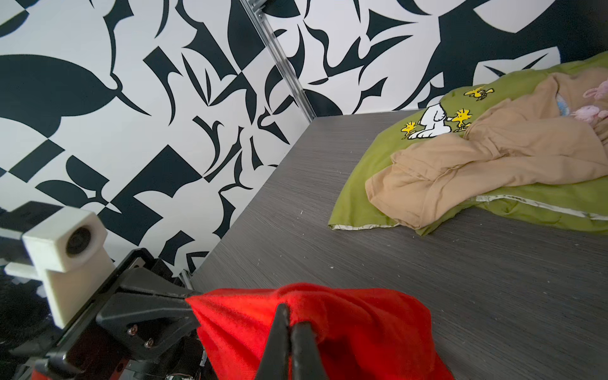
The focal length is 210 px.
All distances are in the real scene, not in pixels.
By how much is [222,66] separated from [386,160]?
56.4 cm

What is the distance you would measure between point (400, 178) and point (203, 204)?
1.967 ft

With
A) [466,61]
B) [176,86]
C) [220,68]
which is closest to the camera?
[466,61]

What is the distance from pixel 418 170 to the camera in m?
0.369

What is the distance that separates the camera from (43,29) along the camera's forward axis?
44.9 cm

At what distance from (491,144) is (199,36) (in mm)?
736

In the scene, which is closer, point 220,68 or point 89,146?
point 89,146

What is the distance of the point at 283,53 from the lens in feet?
2.494

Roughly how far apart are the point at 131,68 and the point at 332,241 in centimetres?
64.0

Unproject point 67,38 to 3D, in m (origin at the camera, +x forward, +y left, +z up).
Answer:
(0.470, 0.495, 0.319)

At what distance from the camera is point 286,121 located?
852 mm

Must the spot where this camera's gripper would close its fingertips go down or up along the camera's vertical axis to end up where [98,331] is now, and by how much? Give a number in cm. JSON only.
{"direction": "down", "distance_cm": 5.6}

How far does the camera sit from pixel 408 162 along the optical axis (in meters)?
0.401

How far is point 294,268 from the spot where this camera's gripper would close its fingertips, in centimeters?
38.8

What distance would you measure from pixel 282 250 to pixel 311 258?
0.293ft

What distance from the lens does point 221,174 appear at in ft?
2.421

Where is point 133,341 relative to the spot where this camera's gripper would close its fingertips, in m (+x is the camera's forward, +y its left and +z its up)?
(0.089, 0.135, -0.071)

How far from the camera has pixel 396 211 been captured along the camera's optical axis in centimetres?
38.1

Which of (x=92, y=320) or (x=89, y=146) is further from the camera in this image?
(x=89, y=146)

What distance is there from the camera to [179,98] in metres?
0.619

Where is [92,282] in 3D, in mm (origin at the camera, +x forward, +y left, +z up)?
(186, 173, -74)

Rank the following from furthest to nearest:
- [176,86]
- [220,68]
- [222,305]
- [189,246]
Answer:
[189,246], [220,68], [176,86], [222,305]

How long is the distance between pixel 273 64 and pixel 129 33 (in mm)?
419

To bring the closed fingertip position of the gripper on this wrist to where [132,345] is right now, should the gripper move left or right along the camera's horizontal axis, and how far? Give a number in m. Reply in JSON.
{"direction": "left", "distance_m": 0.137}

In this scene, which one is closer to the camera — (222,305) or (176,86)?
(222,305)

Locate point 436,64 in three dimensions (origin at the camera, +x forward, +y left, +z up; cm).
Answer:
(49.2, -33.7, 27.7)

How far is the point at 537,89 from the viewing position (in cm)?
33.8
